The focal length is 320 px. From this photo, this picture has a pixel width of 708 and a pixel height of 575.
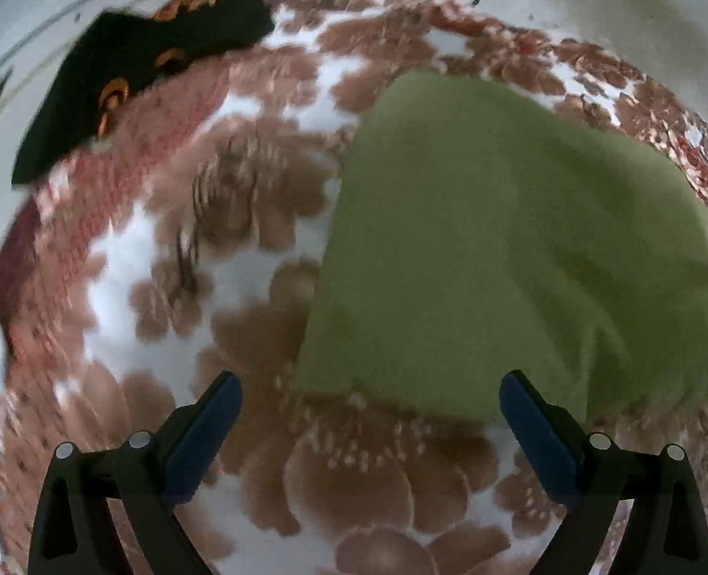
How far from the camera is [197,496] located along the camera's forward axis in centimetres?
16.3

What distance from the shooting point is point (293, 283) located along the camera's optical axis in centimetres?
23.9

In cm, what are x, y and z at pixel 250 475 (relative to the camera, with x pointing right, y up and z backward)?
(-7.0, -12.4, -17.3)

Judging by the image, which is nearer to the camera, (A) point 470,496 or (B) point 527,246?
(A) point 470,496

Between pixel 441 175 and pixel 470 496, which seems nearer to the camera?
pixel 470 496

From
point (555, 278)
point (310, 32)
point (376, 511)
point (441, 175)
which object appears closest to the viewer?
point (376, 511)

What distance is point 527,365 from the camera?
175mm

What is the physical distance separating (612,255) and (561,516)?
20.6 centimetres

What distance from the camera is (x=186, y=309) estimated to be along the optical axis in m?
0.225

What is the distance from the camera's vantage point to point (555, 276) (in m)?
0.187

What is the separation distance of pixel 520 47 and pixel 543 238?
1.899 ft

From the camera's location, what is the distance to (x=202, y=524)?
0.152 meters

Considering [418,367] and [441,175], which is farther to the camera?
[441,175]

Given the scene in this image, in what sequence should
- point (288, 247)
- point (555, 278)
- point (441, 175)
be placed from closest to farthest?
point (555, 278)
point (441, 175)
point (288, 247)

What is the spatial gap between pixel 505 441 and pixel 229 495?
0.192 metres

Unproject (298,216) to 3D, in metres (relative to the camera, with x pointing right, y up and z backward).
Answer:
(-0.048, 0.061, -0.265)

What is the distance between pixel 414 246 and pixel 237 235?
0.152 m

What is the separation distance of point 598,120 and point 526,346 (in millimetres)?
552

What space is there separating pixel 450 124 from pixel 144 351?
0.313 metres

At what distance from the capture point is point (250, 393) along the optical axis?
199mm

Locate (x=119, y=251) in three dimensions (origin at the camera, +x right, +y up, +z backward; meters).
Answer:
(-0.234, 0.035, -0.248)

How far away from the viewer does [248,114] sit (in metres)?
0.335

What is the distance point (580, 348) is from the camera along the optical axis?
0.170 meters
